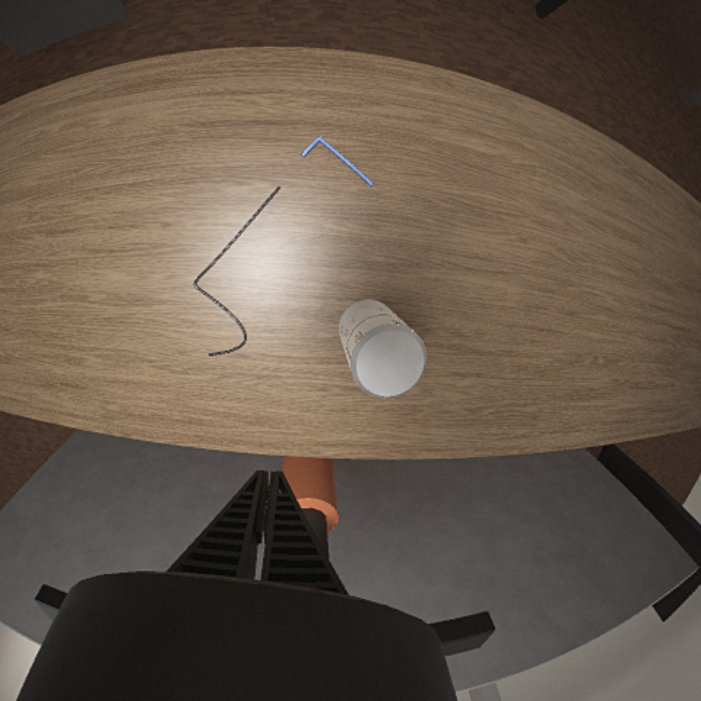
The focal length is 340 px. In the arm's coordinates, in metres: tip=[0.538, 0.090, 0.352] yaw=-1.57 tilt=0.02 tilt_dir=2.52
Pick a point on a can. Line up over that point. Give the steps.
Can: pixel (381, 349)
Where the gripper would land: (296, 306)
Gap right in the image ≈ 0.073 m
Gap up in the image ≈ -0.009 m
Image right, in the arm's axes = (cos(yaw), sin(yaw)) = (cos(-1.57), sin(-1.57)) = (0.001, -1.000)
Image up, in the arm's axes = (-sin(yaw), cos(yaw)) = (1.000, 0.001)
Move = gap right × image right + gap up × image up = 0.073 × (0.001, -1.000) + (-0.009) × (1.000, 0.001) = (-0.009, -0.073) m
Goal = tip + move = (0.538, 0.090) + (-0.009, -0.073) = (0.529, 0.017) m
Distance to move = √((-0.009)² + (-0.073)²) = 0.074 m
Lined up to begin with (within 0.02 m)? 0.074 ≥ 0.02, so no
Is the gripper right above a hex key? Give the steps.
Hex key: pixel (339, 155)
Where the gripper would land: (296, 306)
Gap right in the image ≈ 0.042 m
Gap up in the image ≈ 0.170 m
Image right, in the arm's axes = (cos(yaw), sin(yaw)) = (cos(-1.57), sin(-1.57)) = (0.001, -1.000)
Image up, in the arm's axes = (-sin(yaw), cos(yaw)) = (1.000, 0.001)
Move = gap right × image right + gap up × image up = 0.042 × (0.001, -1.000) + 0.170 × (1.000, 0.001) = (0.170, -0.042) m
Goal = tip + move = (0.538, 0.090) + (0.170, -0.042) = (0.708, 0.048) m
Distance to move = √(0.170² + (-0.042)²) = 0.175 m
Lined up (within 0.02 m)? 0.175 ≥ 0.02, so no
